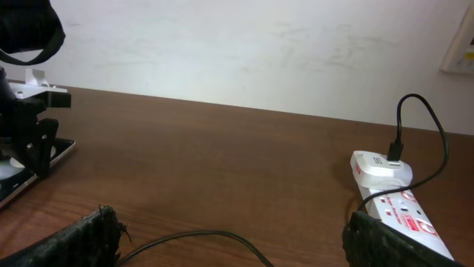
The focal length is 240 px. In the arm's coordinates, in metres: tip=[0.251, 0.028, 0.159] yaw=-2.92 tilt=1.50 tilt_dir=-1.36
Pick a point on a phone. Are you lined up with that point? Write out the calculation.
Phone: at (17, 177)
Going straight down, the gripper lands: below the image
Gap right in the image: about -0.287 m
Gap up in the image: about 0.185 m
Image right, in the arm's axes = (cos(yaw), sin(yaw)) = (cos(-2.92), sin(-2.92)) = (-0.976, -0.220)
Image up, in the arm's axes = (-sin(yaw), cos(yaw)) = (0.220, -0.976)
Move = gap right * image right + gap up * image up = -0.287 * (-0.976, -0.220) + 0.185 * (0.220, -0.976) = (0.321, -0.117) m
Target = tip + move = (0.251, 0.028) + (0.321, -0.117) = (0.572, -0.089) m
Distance to move = sqrt(0.321^2 + (-0.117)^2) = 0.342 m
Lined up (within 0.02 m)? 0.342 >= 0.02, so no
